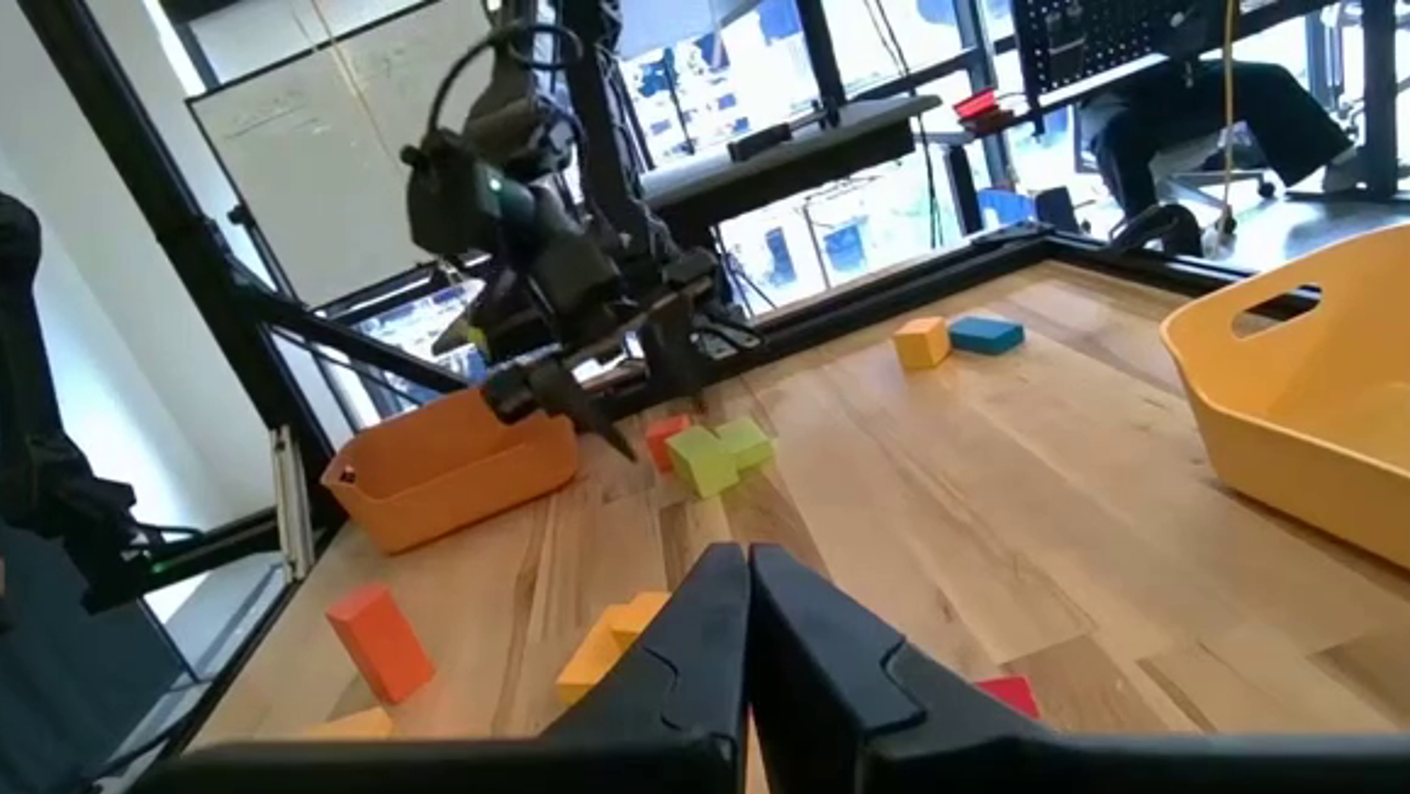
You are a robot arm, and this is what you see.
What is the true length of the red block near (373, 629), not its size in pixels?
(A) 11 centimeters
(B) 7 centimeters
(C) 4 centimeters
B
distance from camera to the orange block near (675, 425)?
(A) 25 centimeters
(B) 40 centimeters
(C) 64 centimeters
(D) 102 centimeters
C
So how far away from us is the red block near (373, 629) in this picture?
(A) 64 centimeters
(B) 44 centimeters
B
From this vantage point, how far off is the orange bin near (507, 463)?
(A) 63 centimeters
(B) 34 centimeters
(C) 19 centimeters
A
